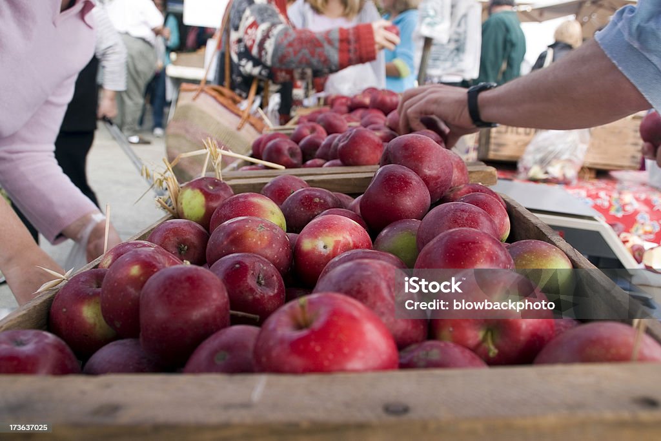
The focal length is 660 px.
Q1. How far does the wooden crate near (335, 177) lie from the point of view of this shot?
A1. 83.5 centimeters

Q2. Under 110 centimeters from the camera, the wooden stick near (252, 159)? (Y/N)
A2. Y

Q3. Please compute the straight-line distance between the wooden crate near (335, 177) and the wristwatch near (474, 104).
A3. 24.1 centimeters

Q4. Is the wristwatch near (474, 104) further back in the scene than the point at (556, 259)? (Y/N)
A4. Y

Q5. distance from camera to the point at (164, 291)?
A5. 50.5 centimeters

